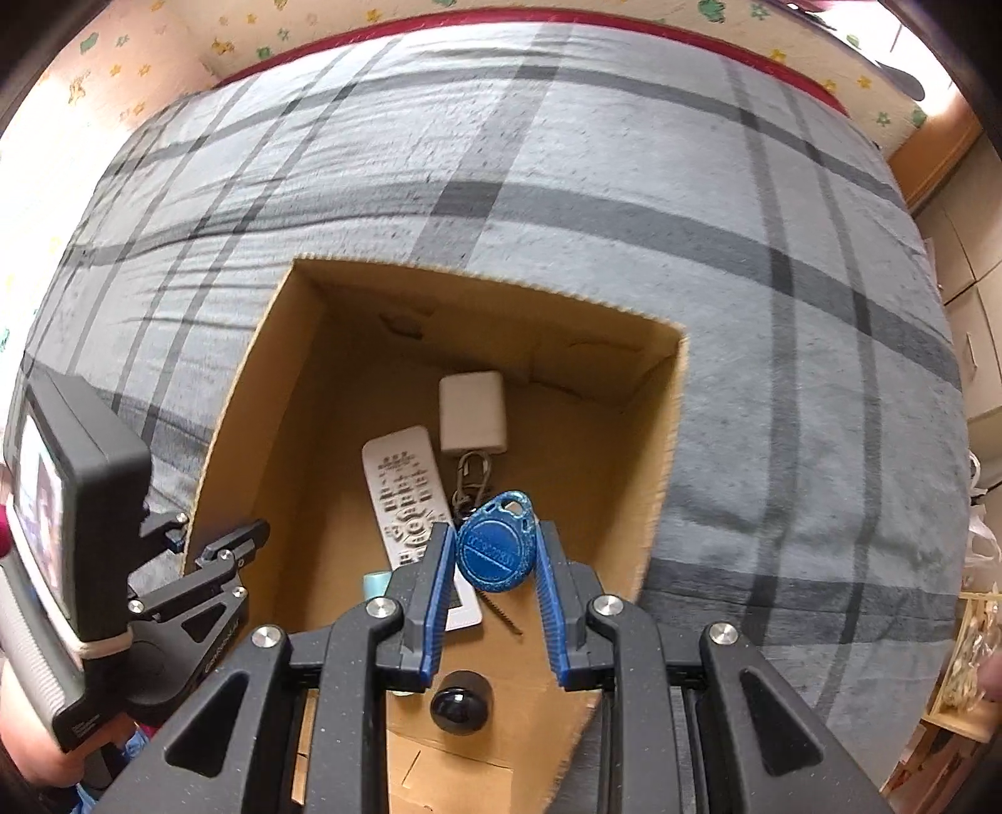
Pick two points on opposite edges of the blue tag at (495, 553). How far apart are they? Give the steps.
Physical size ≈ 3.1 cm
Endpoints: (495, 592), (497, 495)
Apparent size = sqrt((497 - 495)^2 + (592 - 495)^2) = 97 px
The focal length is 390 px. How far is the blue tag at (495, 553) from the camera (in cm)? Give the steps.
Depth = focal length * physical size / apparent size = 390 * 3.1 / 97 = 12.5 cm
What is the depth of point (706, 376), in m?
0.257
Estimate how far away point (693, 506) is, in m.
0.239
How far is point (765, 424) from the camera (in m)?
0.243
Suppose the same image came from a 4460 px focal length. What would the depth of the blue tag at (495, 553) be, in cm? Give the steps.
Depth = focal length * physical size / apparent size = 4460 * 3.1 / 97 = 142.5 cm
